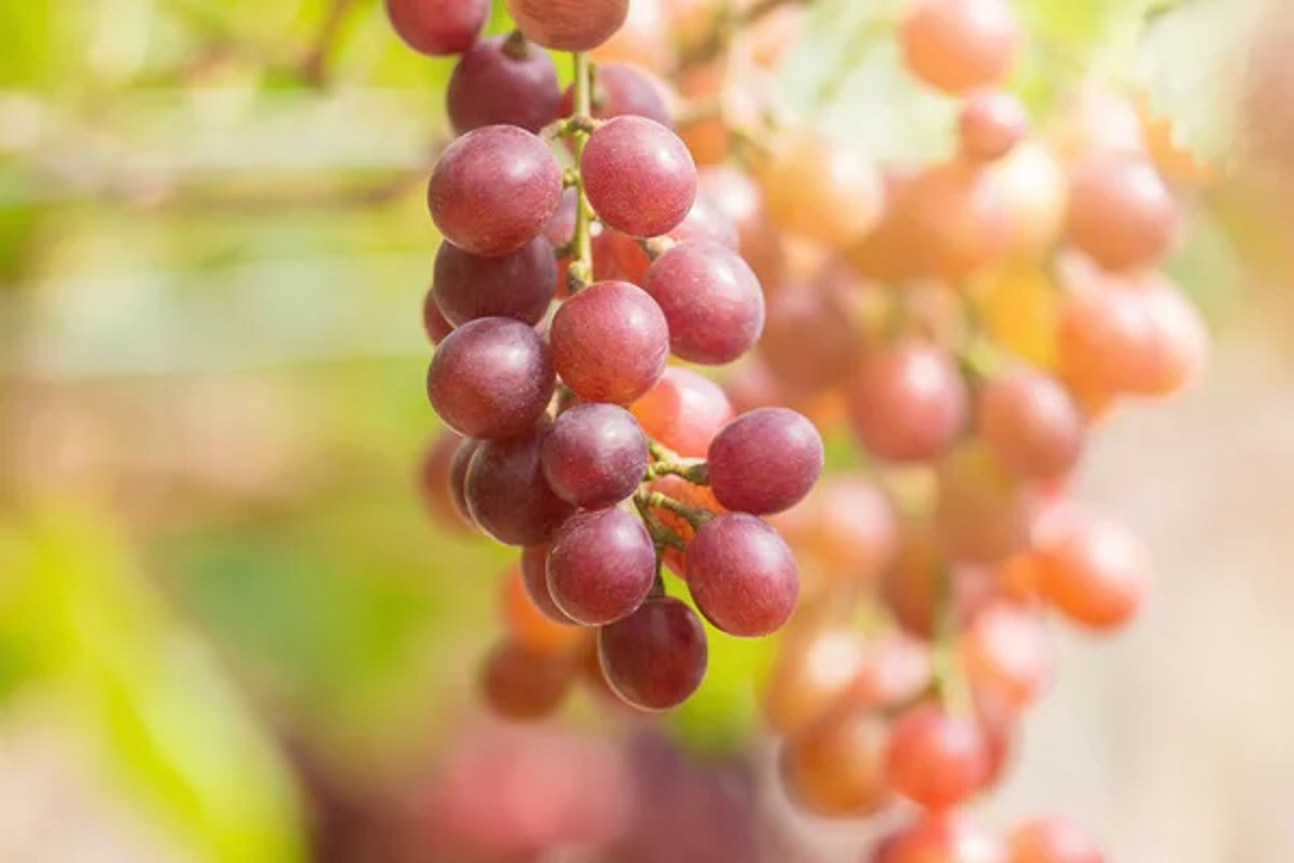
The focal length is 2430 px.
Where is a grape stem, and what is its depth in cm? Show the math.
Location: (579, 182)
Endpoints: (581, 52), (581, 290)
Apparent span = 290 - 52 = 238 px
Actual span ≈ 3.4 cm
Distance from the camera = focal length * actual span / apparent span = 2430 * 3.4 / 238 = 34.7 cm
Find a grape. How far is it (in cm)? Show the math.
Location: (494, 190)
Endpoints: (441, 231), (546, 145)
Apparent span = sqrt((546 - 441)^2 + (231 - 145)^2) = 136 px
Actual span ≈ 1.9 cm
Distance from the camera = focal length * actual span / apparent span = 2430 * 1.9 / 136 = 33.9 cm
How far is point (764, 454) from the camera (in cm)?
34.1
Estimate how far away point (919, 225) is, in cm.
44.8
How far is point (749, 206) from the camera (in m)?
0.44
